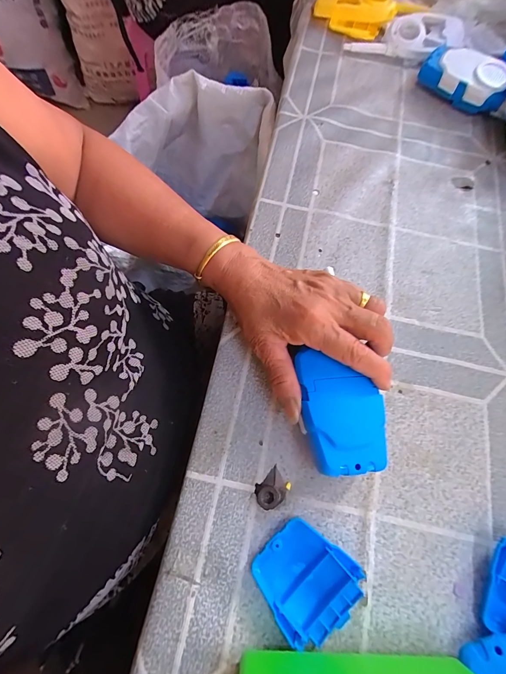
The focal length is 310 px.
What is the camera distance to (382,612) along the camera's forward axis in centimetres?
21.1

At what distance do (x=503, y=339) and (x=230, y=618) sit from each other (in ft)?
1.007

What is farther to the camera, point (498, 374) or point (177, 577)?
point (498, 374)

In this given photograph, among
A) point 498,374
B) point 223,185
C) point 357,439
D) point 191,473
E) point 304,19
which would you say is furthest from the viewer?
point 223,185

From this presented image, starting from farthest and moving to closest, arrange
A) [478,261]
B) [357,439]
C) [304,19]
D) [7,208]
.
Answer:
[304,19] → [478,261] → [357,439] → [7,208]

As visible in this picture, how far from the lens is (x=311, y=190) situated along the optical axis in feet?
1.071

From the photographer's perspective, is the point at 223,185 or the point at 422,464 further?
the point at 223,185

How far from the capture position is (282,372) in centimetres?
23.1

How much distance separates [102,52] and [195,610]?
142.4 cm

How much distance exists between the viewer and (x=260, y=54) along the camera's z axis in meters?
0.561

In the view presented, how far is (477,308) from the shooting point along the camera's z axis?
282 millimetres

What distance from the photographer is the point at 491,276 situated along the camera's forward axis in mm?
291

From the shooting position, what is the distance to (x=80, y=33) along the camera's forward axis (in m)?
0.955

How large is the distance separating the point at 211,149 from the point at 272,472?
48.5cm

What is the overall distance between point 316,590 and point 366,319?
187 mm

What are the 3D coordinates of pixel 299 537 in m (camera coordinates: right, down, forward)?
(0.032, 0.140, 0.218)

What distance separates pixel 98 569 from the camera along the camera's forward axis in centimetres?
21.3

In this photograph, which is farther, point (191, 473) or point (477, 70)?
point (477, 70)

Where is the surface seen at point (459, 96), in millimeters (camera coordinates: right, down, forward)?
(227, -264, 335)

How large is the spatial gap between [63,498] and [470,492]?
275mm

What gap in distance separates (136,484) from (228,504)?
2.67 inches

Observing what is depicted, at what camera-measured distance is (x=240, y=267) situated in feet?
0.810

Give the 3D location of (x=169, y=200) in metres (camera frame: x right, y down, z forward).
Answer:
(-0.073, -0.120, 0.275)
